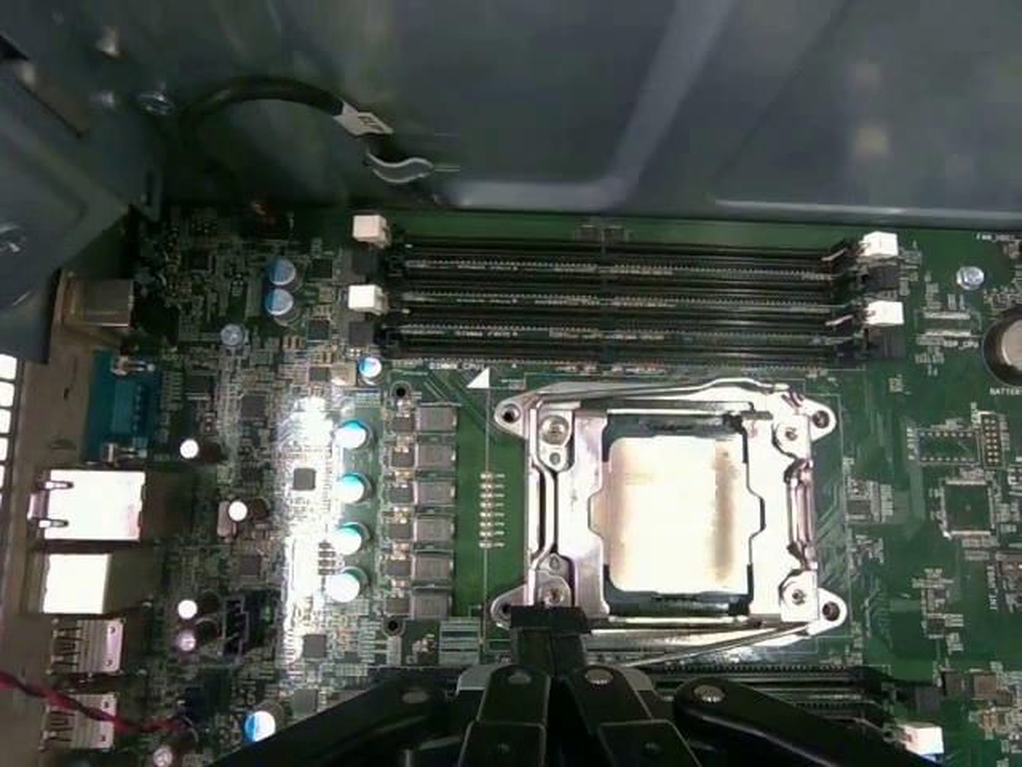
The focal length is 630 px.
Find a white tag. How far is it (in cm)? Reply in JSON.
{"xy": [360, 123], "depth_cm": 15.6}
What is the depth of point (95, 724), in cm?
15.7
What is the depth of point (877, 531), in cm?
19.0
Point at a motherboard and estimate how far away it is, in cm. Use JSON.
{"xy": [732, 440], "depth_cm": 18.6}
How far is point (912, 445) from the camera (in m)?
0.194
